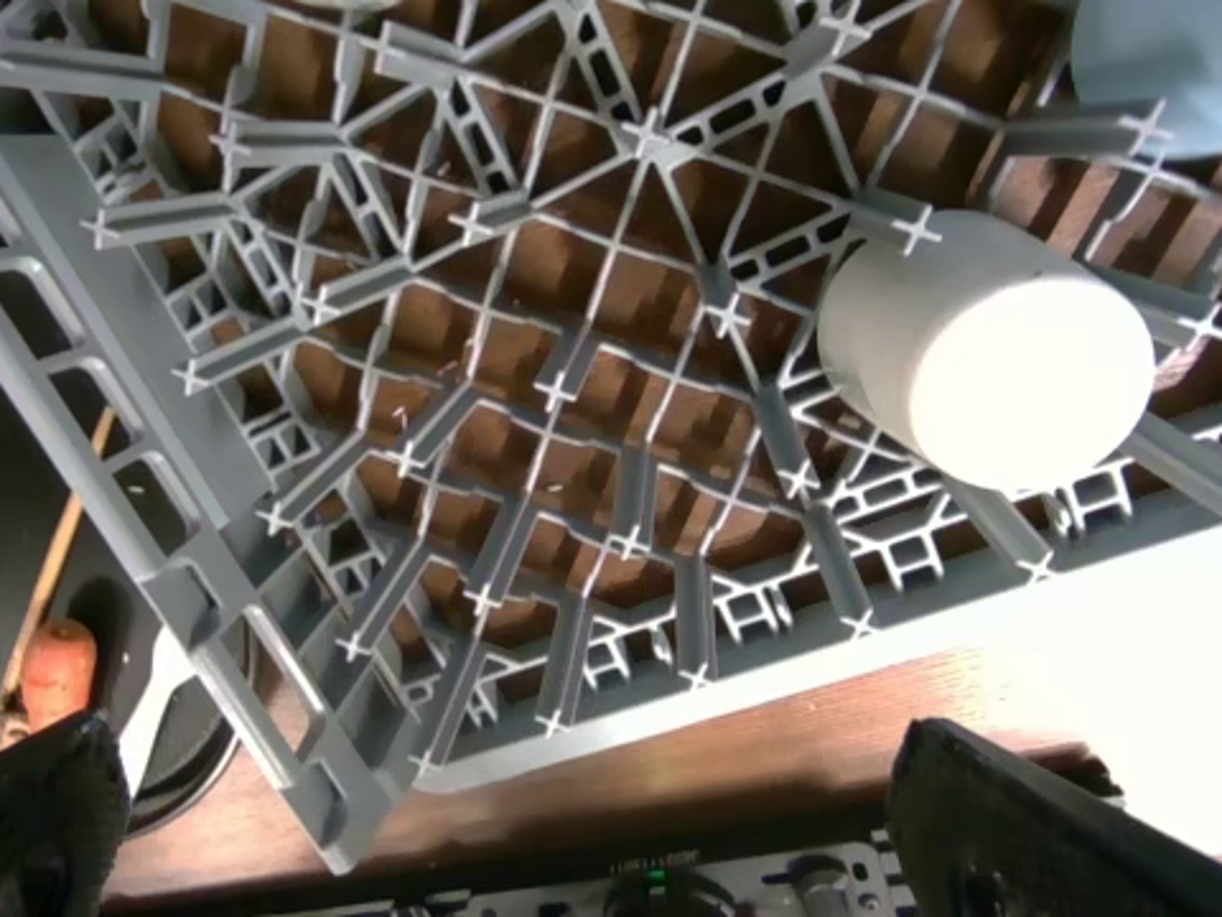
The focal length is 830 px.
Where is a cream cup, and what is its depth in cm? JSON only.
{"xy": [989, 345], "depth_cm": 20.4}
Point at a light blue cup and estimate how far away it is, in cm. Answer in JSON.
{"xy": [1218, 62], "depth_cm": 19.6}
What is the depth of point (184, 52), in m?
0.315
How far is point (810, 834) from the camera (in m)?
0.378
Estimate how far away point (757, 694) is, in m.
0.338
